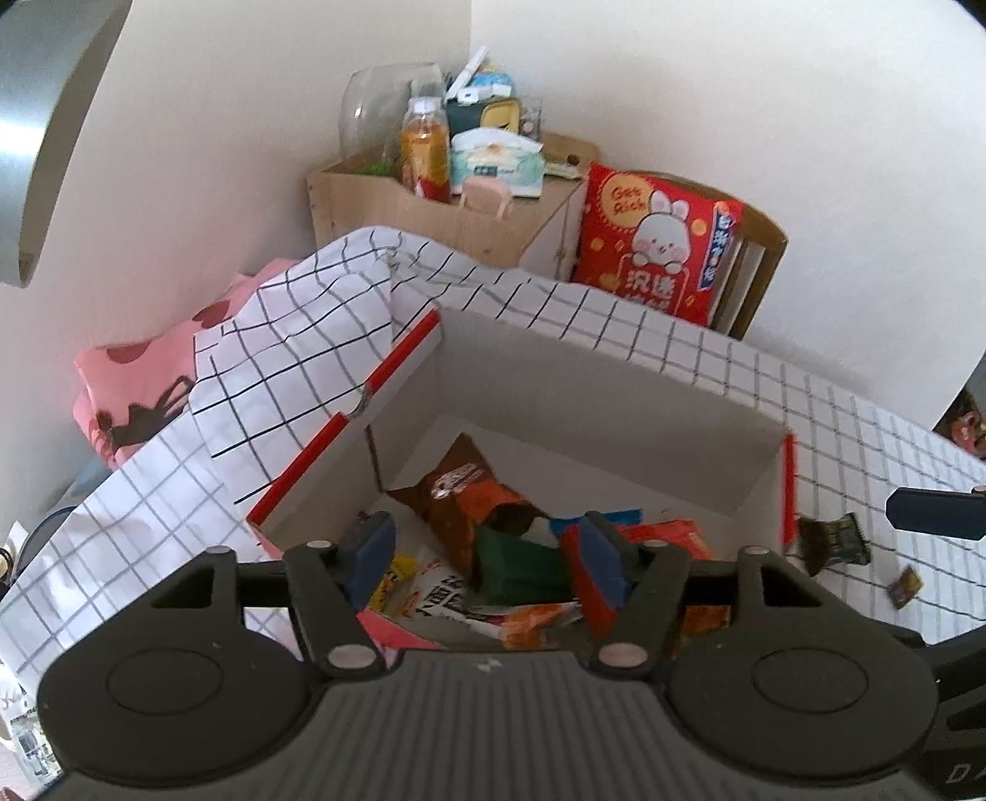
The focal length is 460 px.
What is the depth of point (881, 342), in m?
0.908
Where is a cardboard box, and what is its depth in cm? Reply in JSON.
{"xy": [580, 429], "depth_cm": 35.7}
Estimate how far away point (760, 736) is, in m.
0.039
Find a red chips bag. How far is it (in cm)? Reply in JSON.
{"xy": [655, 243], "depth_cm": 89.6}
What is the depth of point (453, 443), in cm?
35.5
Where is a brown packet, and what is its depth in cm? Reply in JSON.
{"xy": [460, 493], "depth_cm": 29.2}
